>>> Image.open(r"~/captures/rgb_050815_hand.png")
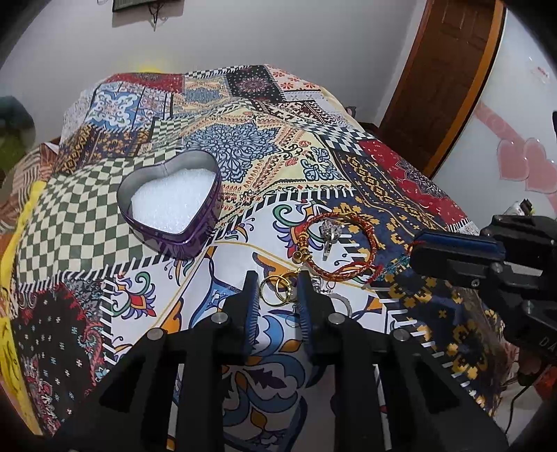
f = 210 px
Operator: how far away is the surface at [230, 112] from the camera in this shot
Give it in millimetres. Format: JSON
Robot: {"value_mm": 316}
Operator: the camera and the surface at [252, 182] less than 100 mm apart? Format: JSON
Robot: {"value": false}
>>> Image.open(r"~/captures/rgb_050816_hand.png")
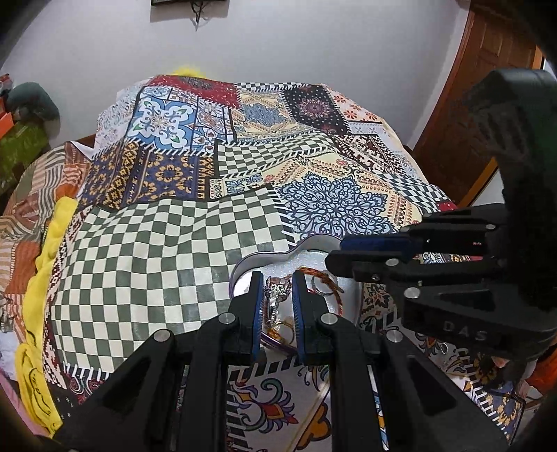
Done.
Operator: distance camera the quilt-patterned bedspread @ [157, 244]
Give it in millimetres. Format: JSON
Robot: {"value_mm": 177}
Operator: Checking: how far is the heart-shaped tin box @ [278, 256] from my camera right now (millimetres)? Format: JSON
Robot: {"value_mm": 168}
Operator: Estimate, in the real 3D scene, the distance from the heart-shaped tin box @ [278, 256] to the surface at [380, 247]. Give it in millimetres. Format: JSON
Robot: {"value_mm": 78}
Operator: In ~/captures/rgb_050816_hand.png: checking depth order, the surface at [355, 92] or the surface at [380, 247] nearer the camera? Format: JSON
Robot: {"value": "surface at [380, 247]"}
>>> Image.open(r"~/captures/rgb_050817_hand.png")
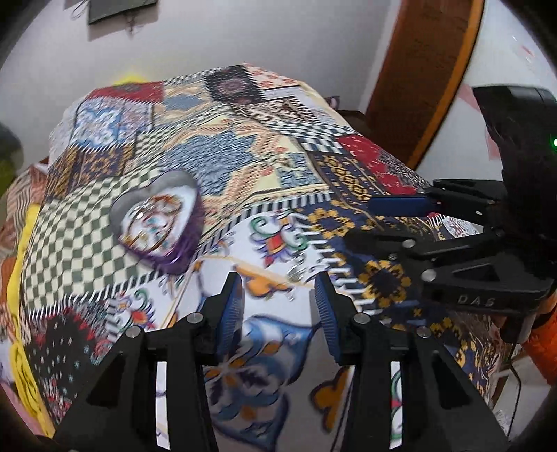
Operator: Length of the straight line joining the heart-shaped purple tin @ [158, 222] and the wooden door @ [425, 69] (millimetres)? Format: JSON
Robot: {"value_mm": 2027}
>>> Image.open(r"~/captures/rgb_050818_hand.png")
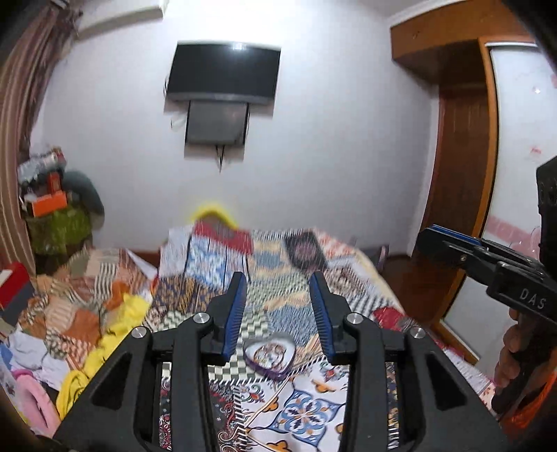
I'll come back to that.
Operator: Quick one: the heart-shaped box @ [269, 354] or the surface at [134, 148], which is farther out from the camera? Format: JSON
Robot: {"value": "surface at [134, 148]"}
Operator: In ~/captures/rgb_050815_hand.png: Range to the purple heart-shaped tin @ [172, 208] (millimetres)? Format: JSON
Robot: {"value_mm": 160}
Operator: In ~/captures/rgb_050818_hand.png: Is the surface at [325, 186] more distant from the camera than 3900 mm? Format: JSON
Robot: {"value": false}
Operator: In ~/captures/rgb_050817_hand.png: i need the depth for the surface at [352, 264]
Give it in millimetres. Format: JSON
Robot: {"value_mm": 156}
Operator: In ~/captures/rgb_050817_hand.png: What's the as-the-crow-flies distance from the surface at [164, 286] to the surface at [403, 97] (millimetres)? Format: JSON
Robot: {"value_mm": 2068}
